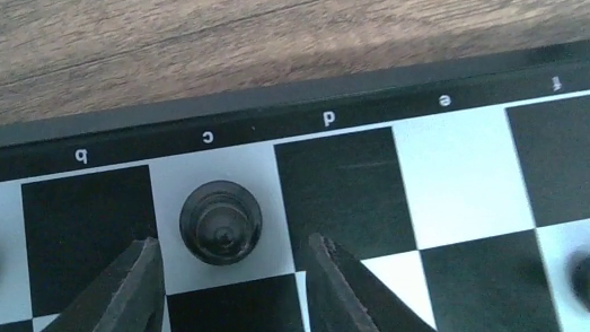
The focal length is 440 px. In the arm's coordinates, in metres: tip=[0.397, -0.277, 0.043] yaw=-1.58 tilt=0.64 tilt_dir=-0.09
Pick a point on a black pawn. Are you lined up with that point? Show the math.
Black pawn: pixel (220, 221)
Spot straight below the gripper: (234, 261)
Offset right in the image ~ -0.003 m
Offset up in the image ~ 0.009 m
Image right, in the arm's axes = (cos(yaw), sin(yaw)) = (cos(-1.58), sin(-1.58)) = (-0.009, -1.000)
Image up, in the arm's axes = (-sin(yaw), cos(yaw)) = (1.000, -0.009)
Move = offset right * image right + offset up * image up = -0.003 * (-0.009, -1.000) + 0.009 * (1.000, -0.009) = (0.009, 0.003) m
New position = tip + move = (0.397, -0.277) + (0.009, 0.003) = (0.406, -0.274) m
Length of the move = sqrt(0.009**2 + 0.003**2) = 0.009 m
Lined up (within 0.02 m)? 0.009 < 0.02, so yes
